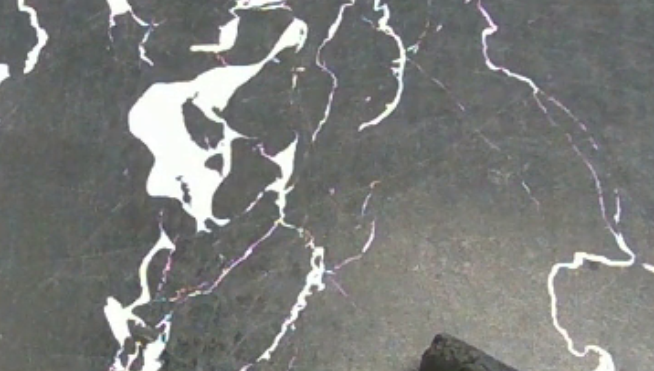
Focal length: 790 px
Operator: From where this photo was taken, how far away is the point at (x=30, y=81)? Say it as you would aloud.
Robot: seven inches
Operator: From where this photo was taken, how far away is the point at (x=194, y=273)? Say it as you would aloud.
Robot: seven inches
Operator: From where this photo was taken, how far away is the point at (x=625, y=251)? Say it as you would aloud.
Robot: seven inches
